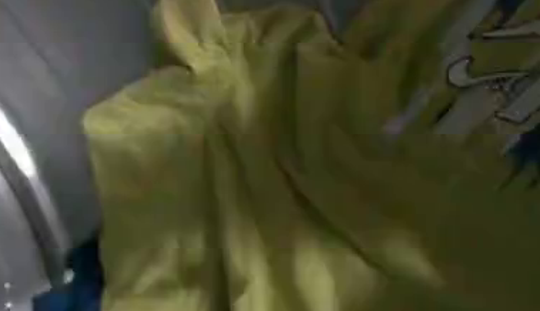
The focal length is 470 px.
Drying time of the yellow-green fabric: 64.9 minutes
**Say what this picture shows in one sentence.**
A crumpled yellow-green piece of fabric with a pale printed design at the upper right lies against a grey metallic surface, with bits of dark blue near the edges.

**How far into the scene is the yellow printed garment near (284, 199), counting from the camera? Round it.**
41 cm.

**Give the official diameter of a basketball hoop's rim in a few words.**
18 inches (about 46 cm)

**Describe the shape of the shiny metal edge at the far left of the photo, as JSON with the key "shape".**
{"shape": "curved"}

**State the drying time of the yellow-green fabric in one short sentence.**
The yellow-green fabric's drying time is 64.9 minutes.

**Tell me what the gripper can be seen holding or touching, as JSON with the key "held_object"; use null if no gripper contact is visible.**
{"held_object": null}

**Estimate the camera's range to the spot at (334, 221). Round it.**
38 cm.

